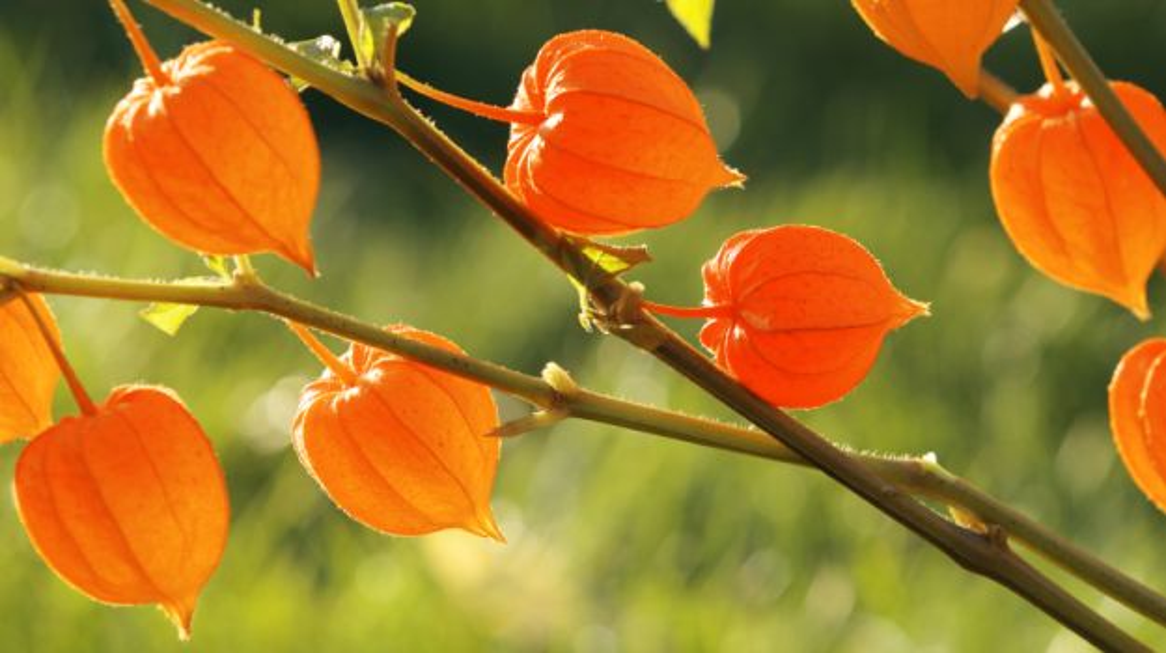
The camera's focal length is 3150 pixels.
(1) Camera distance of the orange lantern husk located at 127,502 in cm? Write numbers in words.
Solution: Sixty-four centimetres.
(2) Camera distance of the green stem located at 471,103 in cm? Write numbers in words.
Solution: Sixty-five centimetres.
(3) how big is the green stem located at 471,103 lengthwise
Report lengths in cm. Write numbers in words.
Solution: Three centimetres.
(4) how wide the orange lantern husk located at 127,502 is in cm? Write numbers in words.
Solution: Four centimetres.
